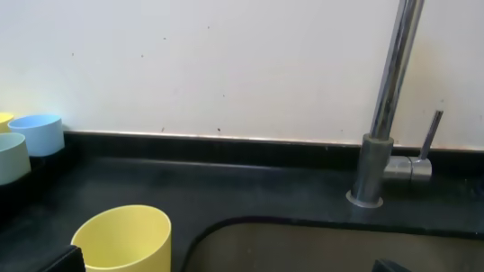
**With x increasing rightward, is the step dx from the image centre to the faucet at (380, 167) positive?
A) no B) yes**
B) yes

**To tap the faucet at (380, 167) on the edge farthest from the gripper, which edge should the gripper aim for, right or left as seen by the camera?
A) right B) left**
A) right

